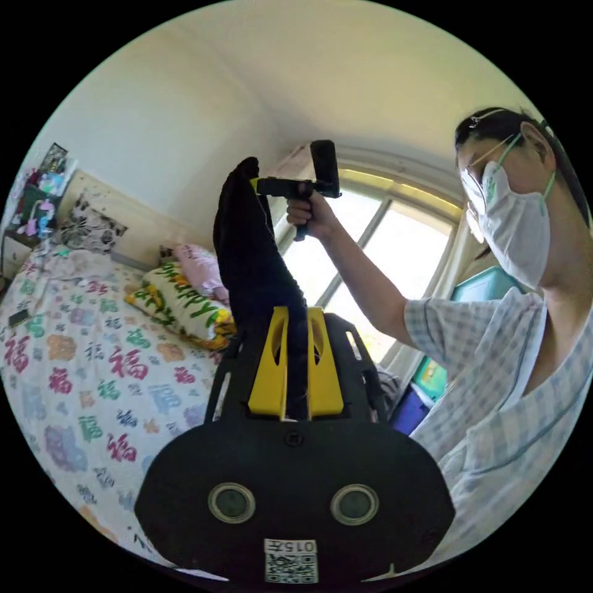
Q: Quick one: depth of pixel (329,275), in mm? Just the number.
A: 2084
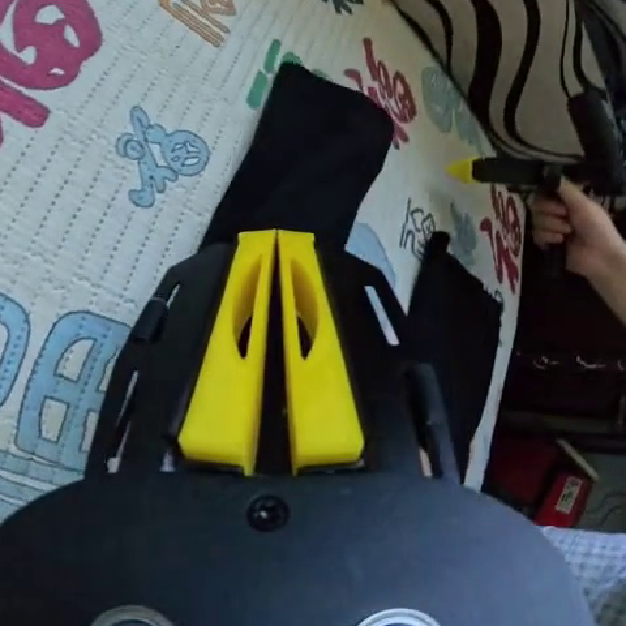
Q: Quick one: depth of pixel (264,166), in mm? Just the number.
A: 296
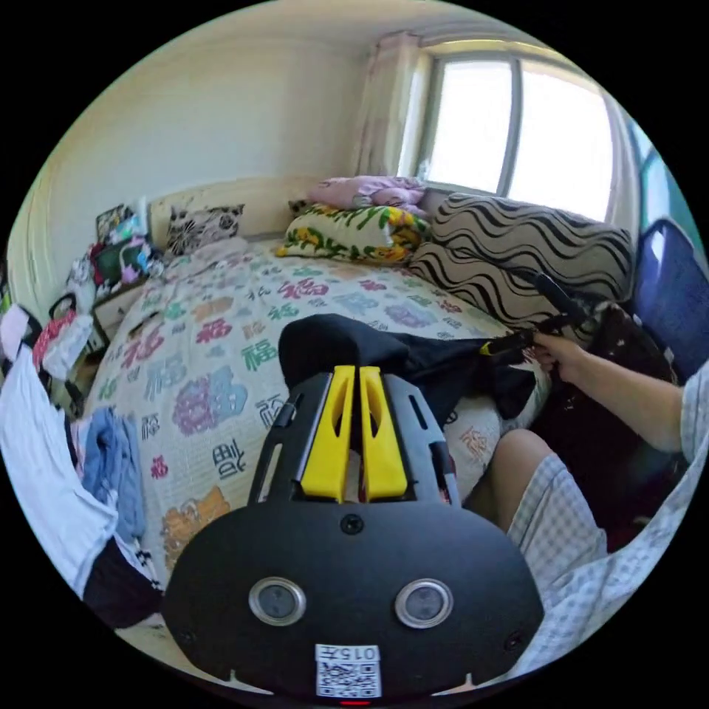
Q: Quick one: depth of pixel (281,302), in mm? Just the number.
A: 918
